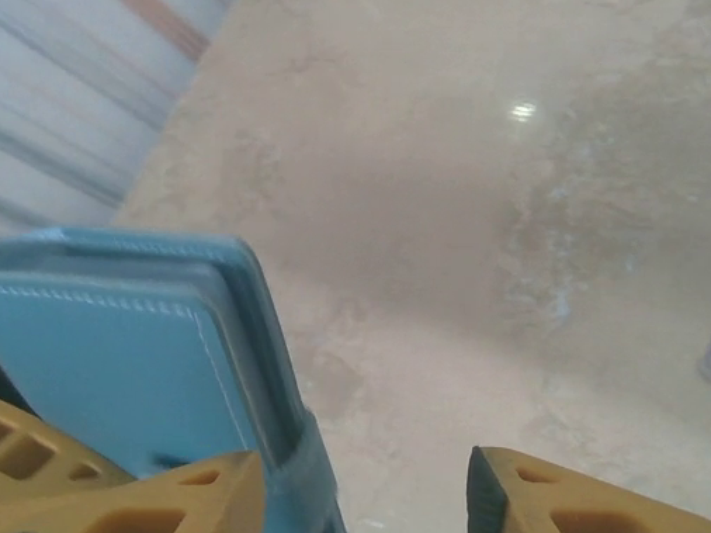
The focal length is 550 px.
Work out how far the slate-blue card holder located at (117, 364) is from the camera's viewpoint. Report lengths in centimetres. 10.6
How long would a straight line from the spot at (225, 296) to the slate-blue card holder located at (117, 364) be (centimetres)? 3.0
If I drew a straight line from the spot at (467, 106) to the spot at (103, 501), how long would it be (centimetres)? 38.2
Of the two, the spot at (467, 106) and the spot at (69, 33), which is closest to the camera? spot at (467, 106)
Report the depth value at the spot at (103, 501). Report lengths in centimetres. 7.3
How far away does the spot at (640, 266) sit from the point where this was shot (centimetres)? 29.3
